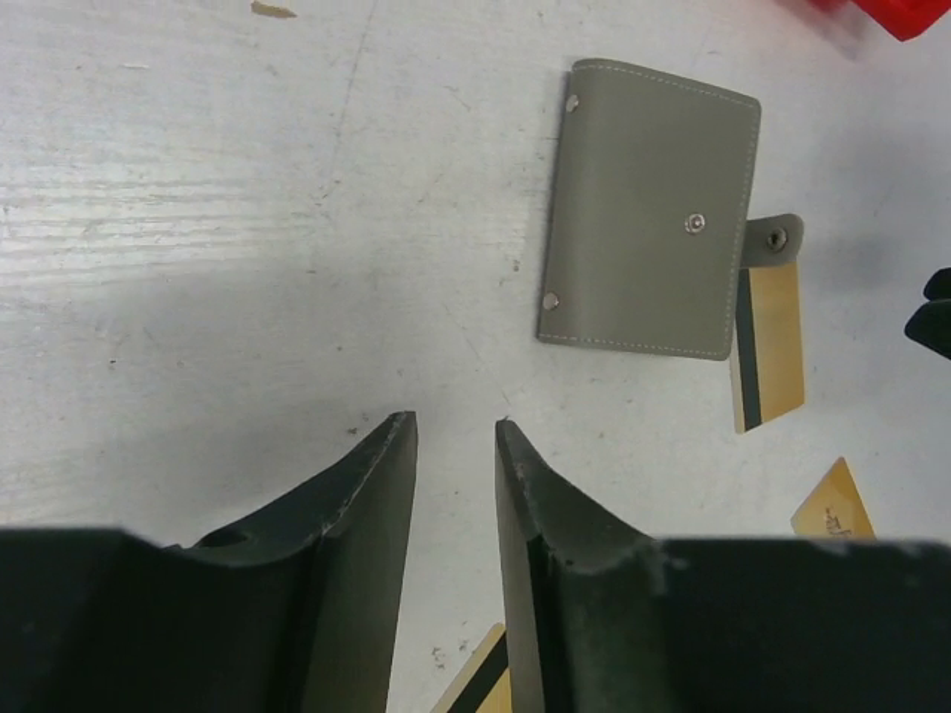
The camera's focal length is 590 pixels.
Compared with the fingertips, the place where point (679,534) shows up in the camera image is lower.
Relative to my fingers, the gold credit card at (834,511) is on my right.
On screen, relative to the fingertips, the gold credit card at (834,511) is lower.
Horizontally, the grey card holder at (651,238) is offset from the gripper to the right.
